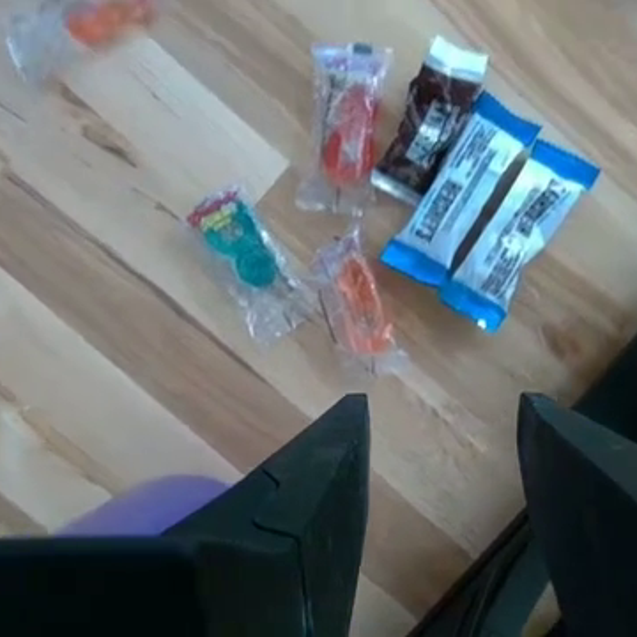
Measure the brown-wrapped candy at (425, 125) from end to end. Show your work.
True size ≈ 7.3 cm
Edges: (390, 193), (464, 50)
Size in pixels = sqrt((464 - 390)^2 + (193 - 50)^2) = 161 px
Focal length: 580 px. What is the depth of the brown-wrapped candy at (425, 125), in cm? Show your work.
Distance from the camera = focal length * true size / size in pixels = 580 * 7.3 / 161 = 26.3 cm
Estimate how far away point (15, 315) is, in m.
0.28
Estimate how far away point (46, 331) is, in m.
0.28
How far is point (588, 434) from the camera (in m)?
0.09
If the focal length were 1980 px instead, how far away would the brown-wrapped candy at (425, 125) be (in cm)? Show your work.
Distance from the camera = focal length * true size / size in pixels = 1980 * 7.3 / 161 = 89.8 cm
